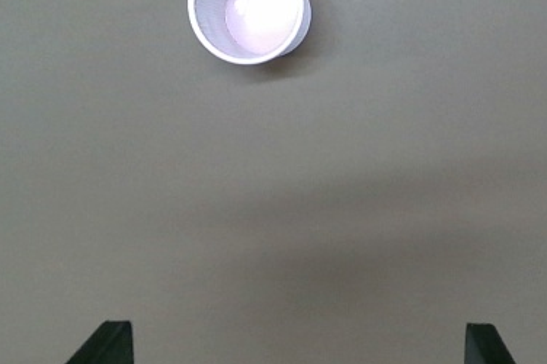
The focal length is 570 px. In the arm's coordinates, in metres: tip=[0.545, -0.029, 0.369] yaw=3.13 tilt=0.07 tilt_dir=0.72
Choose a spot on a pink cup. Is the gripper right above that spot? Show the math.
Pink cup: pixel (249, 6)
Where the gripper would land: (345, 136)
Error right in the image ≈ -0.085 m
Error up in the image ≈ 0.122 m
Image right, in the arm's axes = (cos(yaw), sin(yaw)) = (cos(3.13), sin(3.13)) = (-1.000, 0.012)
Image up, in the arm's axes = (-sin(yaw), cos(yaw)) = (-0.012, -1.000)
Move = error right × image right + error up × image up = -0.085 × (-1.000, 0.012) + 0.122 × (-0.012, -1.000) = (0.084, -0.123) m
Goal = tip + move = (0.545, -0.029) + (0.084, -0.123) = (0.629, -0.152) m
Distance to move = √(0.084² + (-0.123)²) = 0.149 m
Lined up (within 0.02 m)? 0.149 ≥ 0.02, so no
